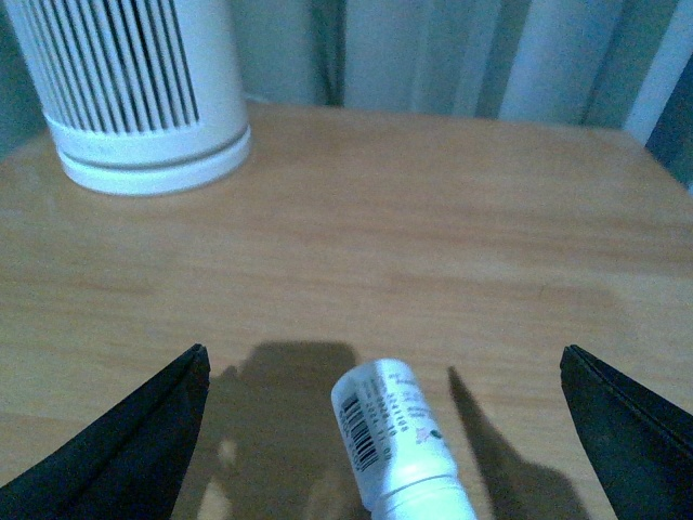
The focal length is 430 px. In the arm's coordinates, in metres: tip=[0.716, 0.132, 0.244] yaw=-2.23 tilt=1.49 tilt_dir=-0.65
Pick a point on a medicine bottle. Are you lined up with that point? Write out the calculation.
Medicine bottle: pixel (391, 441)
Spot straight below the gripper: (375, 439)
Error right in the picture ~ 0.005 m
Error up in the picture ~ -0.001 m
Picture right, in the arm's axes = (cos(yaw), sin(yaw)) = (cos(-2.23), sin(-2.23)) = (-0.612, -0.790)
Picture up, in the arm's axes = (-sin(yaw), cos(yaw)) = (0.790, -0.612)
Move = error right * picture right + error up * picture up = 0.005 * (-0.612, -0.790) + (-0.001) * (0.790, -0.612) = (-0.004, -0.003) m
Goal = tip + move = (0.716, 0.132) + (-0.004, -0.003) = (0.712, 0.129) m
Length of the move = sqrt((-0.004)**2 + (-0.003)**2) = 0.005 m
Lined up (within 0.02 m)? 0.005 < 0.02, so yes
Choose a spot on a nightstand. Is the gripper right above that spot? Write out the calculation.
Nightstand: pixel (455, 217)
Spot straight below the gripper: (375, 439)
Error right in the picture ~ 0.054 m
Error up in the picture ~ 0.153 m
Picture right, in the arm's axes = (cos(yaw), sin(yaw)) = (cos(-2.23), sin(-2.23)) = (-0.612, -0.790)
Picture up, in the arm's axes = (-sin(yaw), cos(yaw)) = (0.790, -0.612)
Move = error right * picture right + error up * picture up = 0.054 * (-0.612, -0.790) + 0.153 * (0.790, -0.612) = (0.088, -0.136) m
Goal = tip + move = (0.716, 0.132) + (0.088, -0.136) = (0.804, -0.004) m
Length of the move = sqrt(0.088**2 + (-0.136)**2) = 0.162 m
Lined up (within 0.02 m)? 0.162 >= 0.02, so no
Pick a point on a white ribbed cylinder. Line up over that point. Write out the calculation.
White ribbed cylinder: pixel (134, 87)
Spot straight below the gripper: (375, 439)
Error right in the picture ~ -0.120 m
Error up in the picture ~ 0.166 m
Picture right, in the arm's axes = (cos(yaw), sin(yaw)) = (cos(-2.23), sin(-2.23)) = (-0.612, -0.790)
Picture up, in the arm's axes = (-sin(yaw), cos(yaw)) = (0.790, -0.612)
Move = error right * picture right + error up * picture up = -0.120 * (-0.612, -0.790) + 0.166 * (0.790, -0.612) = (0.205, -0.007) m
Goal = tip + move = (0.716, 0.132) + (0.205, -0.007) = (0.921, 0.125) m
Length of the move = sqrt(0.205**2 + (-0.007)**2) = 0.205 m
Lined up to begin with (within 0.02 m)? 0.205 >= 0.02, so no
